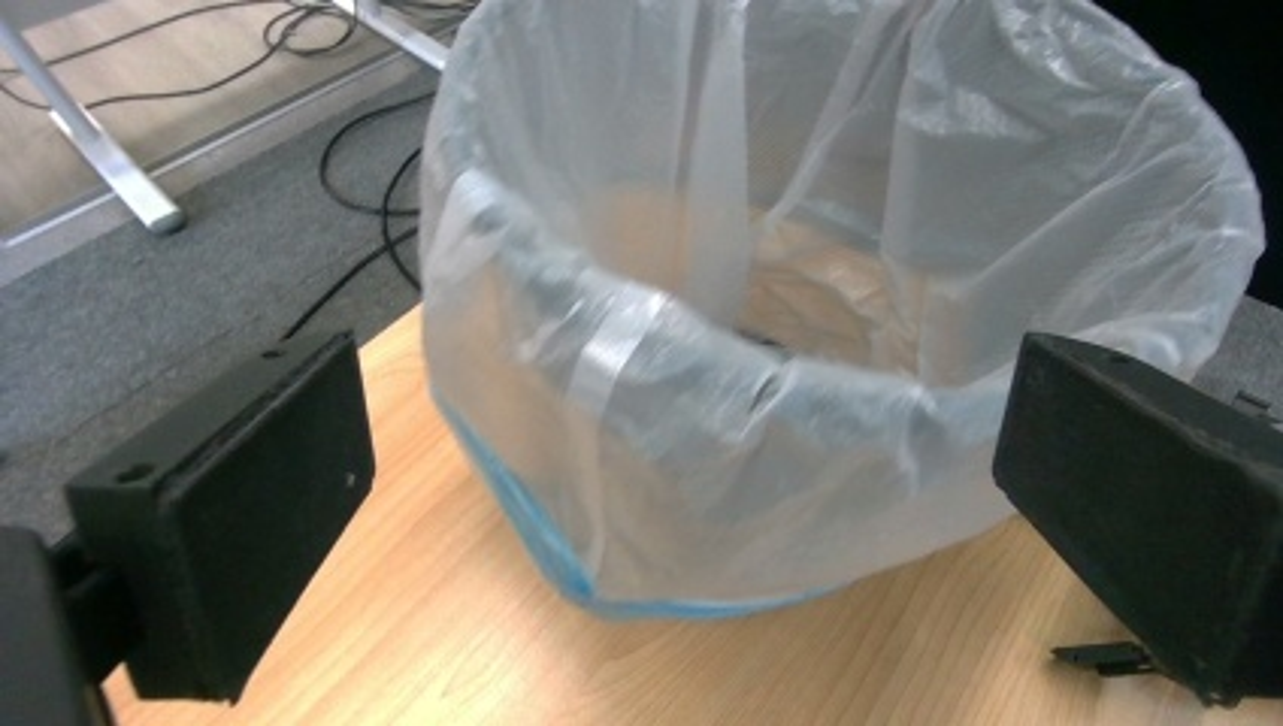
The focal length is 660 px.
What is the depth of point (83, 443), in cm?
110.4
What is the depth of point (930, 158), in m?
0.28
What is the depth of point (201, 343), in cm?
122.7
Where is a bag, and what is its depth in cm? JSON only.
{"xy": [773, 201], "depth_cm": 35.7}
